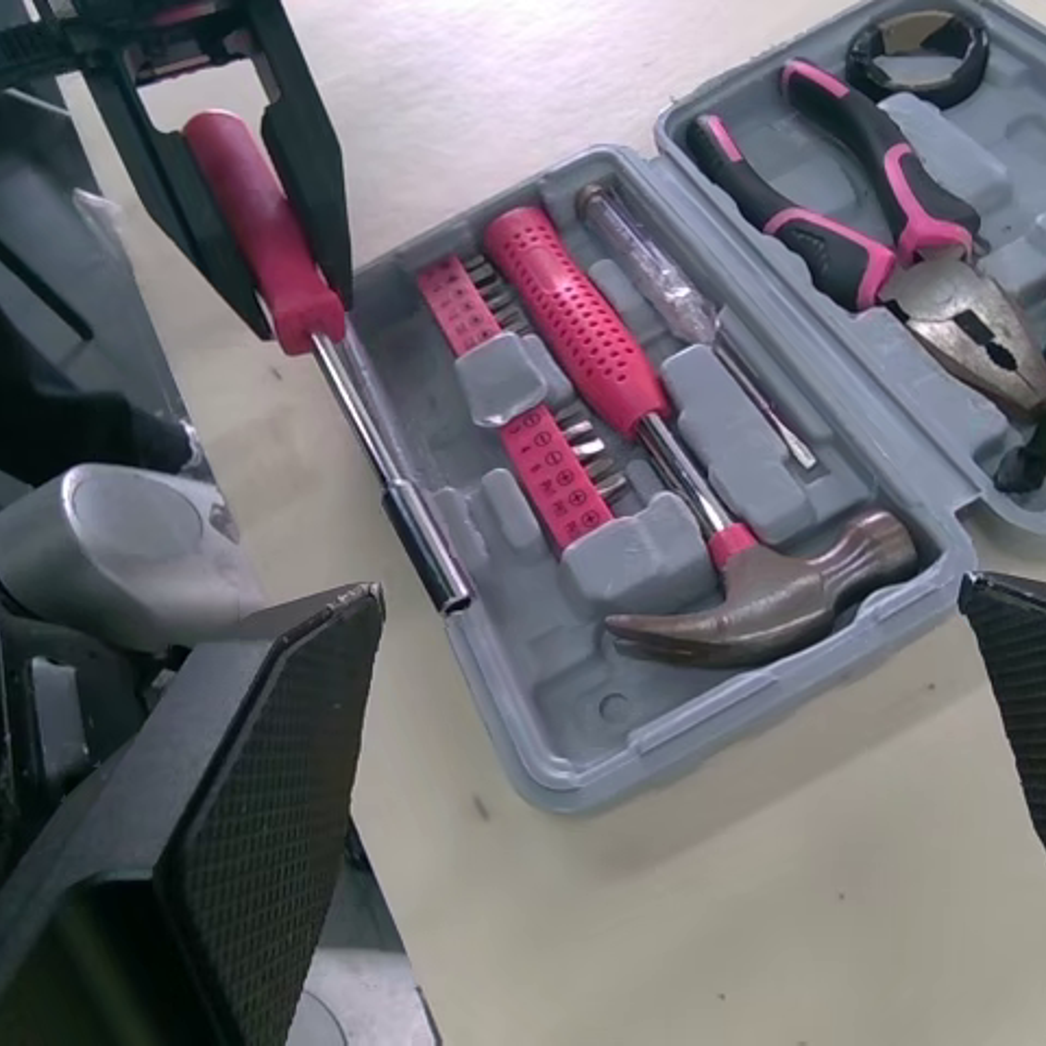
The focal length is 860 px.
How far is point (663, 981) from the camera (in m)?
0.183
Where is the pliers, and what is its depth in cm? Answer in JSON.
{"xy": [929, 197], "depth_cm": 24.6}
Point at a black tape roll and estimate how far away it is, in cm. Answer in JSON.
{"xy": [920, 38], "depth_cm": 29.6}
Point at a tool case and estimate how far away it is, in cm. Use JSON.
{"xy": [548, 752], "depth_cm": 19.6}
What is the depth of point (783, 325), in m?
0.237
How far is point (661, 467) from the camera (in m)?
0.233
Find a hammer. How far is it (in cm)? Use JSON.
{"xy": [589, 330], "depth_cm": 25.5}
